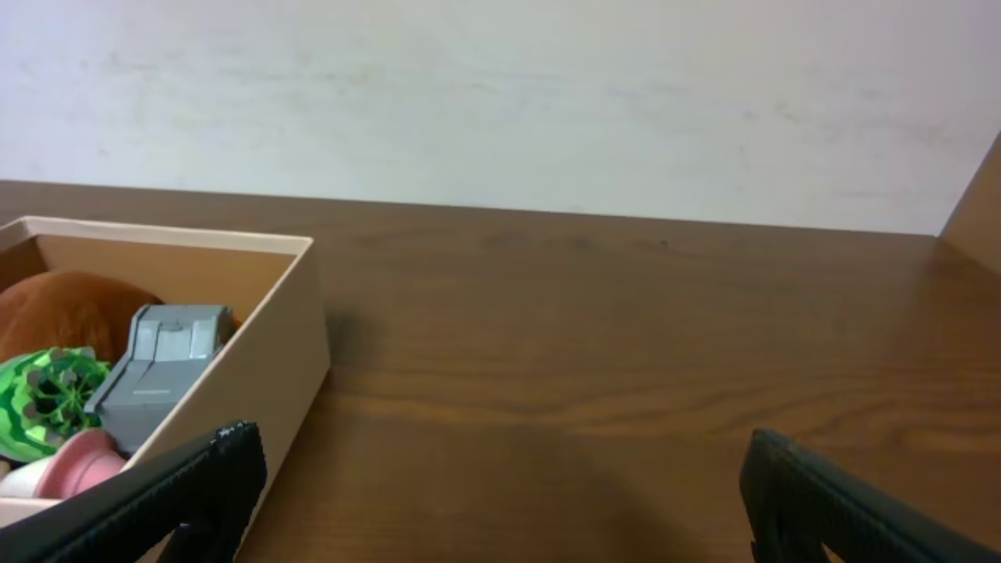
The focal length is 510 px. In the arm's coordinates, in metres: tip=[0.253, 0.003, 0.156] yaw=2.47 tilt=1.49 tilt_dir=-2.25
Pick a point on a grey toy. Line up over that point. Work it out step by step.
Grey toy: pixel (165, 368)
Going straight down, the gripper lands: below the picture
Gap right in the picture ≈ -0.169 m
Gap up in the picture ≈ 0.137 m
Picture right, in the arm's axes = (cos(yaw), sin(yaw)) = (cos(2.47), sin(2.47)) = (-0.783, 0.622)
Picture up, in the arm's axes = (-sin(yaw), cos(yaw)) = (-0.622, -0.783)
Move = gap right · picture right + gap up · picture up = -0.169 · (-0.783, 0.622) + 0.137 · (-0.622, -0.783) = (0.047, -0.212) m
New position = tip + move = (0.253, 0.003) + (0.047, -0.212) = (0.300, -0.209) m
Distance to move = √(0.047² + (-0.212)²) = 0.217 m
Lined up before moving (within 0.02 m)? 0.217 ≥ 0.02, so no
